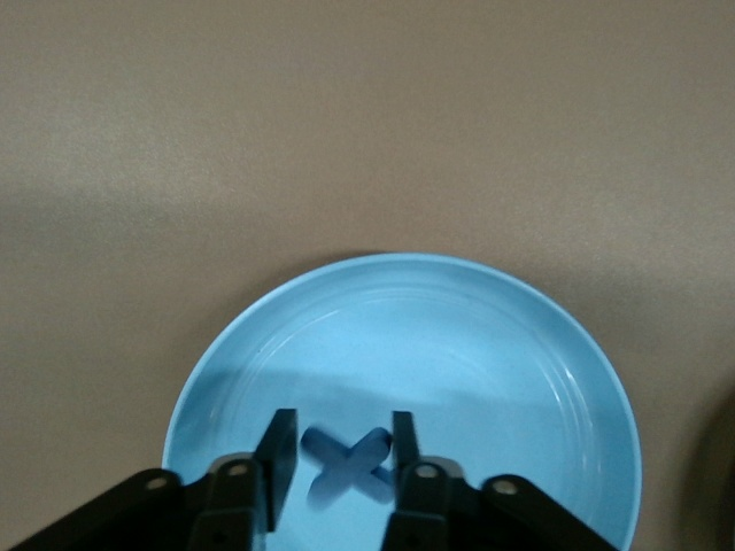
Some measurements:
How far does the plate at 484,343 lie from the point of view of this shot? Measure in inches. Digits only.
6.9
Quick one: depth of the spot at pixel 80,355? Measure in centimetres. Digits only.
19.1
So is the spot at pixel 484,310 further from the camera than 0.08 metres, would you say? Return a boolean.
true
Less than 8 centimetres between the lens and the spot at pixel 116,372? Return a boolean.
false
